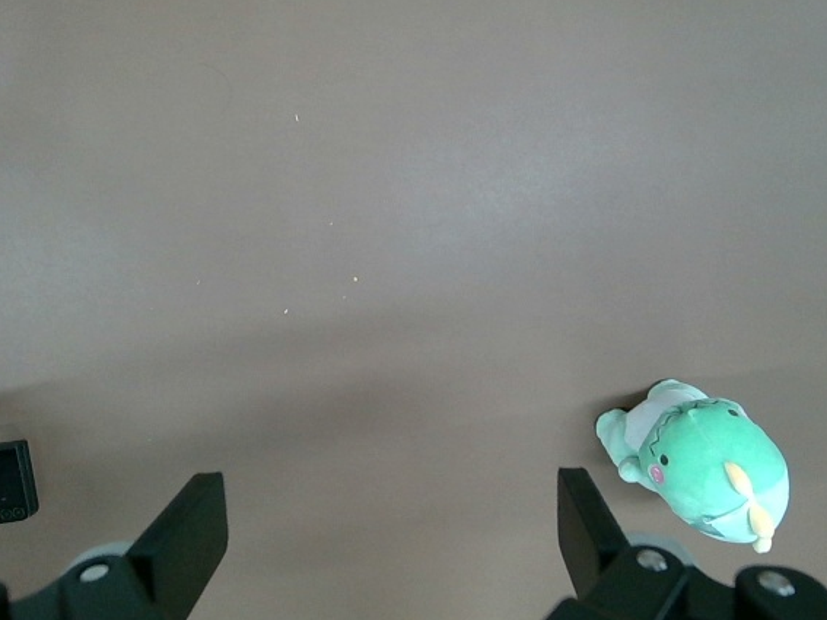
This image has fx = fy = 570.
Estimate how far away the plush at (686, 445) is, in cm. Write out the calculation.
True span ~ 15.7 cm
Opposite edges: (631, 408), (784, 512)
Span in pixels = sqrt((784 - 631)**2 + (512 - 408)**2) = 185 px
Depth = focal length * true span / span in pixels = 570 * 15.7 / 185 = 48.4 cm
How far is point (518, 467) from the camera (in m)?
0.609
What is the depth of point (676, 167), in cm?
58.8
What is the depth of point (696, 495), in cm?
43.0
